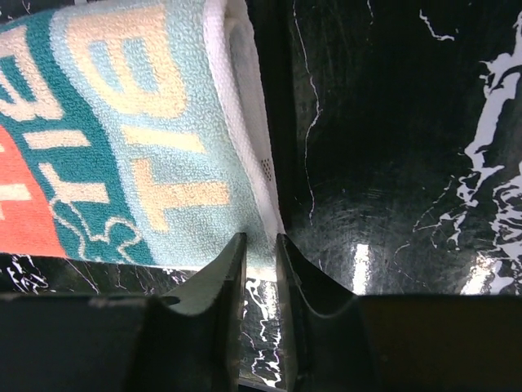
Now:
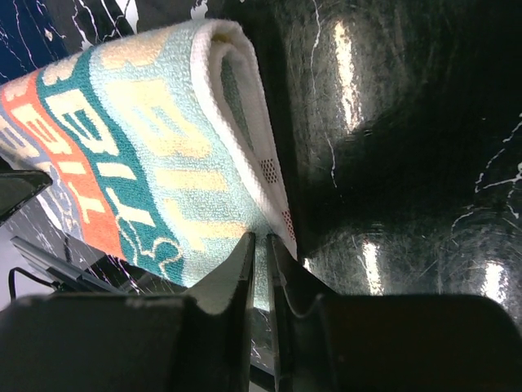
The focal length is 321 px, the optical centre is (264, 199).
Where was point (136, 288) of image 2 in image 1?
hidden
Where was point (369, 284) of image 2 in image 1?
hidden
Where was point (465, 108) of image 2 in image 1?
[413, 181]
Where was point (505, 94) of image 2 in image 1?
[437, 176]
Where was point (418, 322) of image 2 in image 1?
on the gripper
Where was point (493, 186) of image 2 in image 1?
[424, 228]
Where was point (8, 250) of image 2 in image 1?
out of view
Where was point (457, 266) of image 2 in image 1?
[395, 278]
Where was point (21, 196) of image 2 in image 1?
out of view
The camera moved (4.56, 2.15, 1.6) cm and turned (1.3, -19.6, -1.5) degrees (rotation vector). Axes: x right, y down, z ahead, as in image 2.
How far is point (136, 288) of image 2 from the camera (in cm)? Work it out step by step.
Same point in image 1: hidden, so can't triangulate
Depth by eye ≈ 34.3 cm
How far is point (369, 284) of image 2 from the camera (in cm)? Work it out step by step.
Same point in image 1: hidden, so can't triangulate
Depth by eye ≈ 13.9 cm
